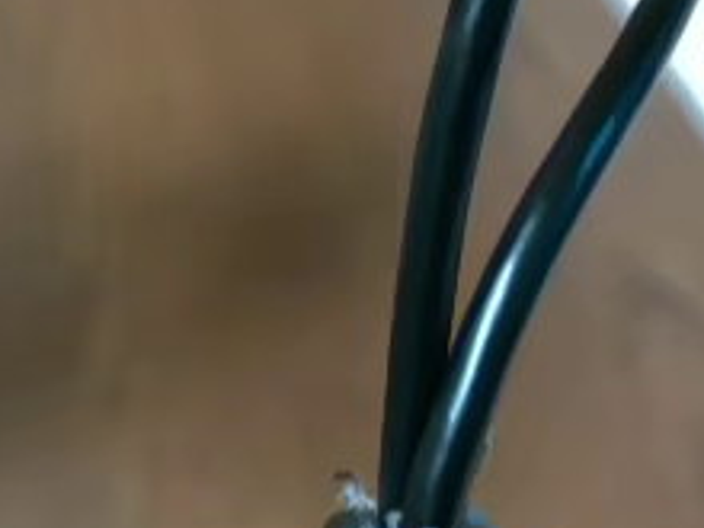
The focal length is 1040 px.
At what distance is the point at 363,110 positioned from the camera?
55.7 centimetres

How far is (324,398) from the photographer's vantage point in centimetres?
44.5

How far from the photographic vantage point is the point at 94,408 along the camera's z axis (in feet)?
1.413

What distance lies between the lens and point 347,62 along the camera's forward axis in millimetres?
577

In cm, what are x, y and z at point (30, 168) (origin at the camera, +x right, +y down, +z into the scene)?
(-15.4, -4.7, 50.5)

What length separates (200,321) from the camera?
18.21 inches

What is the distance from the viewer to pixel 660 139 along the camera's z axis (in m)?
0.568

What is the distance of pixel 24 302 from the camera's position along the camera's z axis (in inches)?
18.06

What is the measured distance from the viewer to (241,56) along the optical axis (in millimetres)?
571

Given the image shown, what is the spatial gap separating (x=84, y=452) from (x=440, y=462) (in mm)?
351

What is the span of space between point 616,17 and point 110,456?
1.329 ft

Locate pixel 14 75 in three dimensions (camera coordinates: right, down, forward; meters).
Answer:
(-0.175, -0.098, 0.542)

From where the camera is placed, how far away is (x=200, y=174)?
0.514 meters

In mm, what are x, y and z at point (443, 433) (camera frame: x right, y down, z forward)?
(8, 15, 92)

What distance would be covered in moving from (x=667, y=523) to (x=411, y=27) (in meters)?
0.317
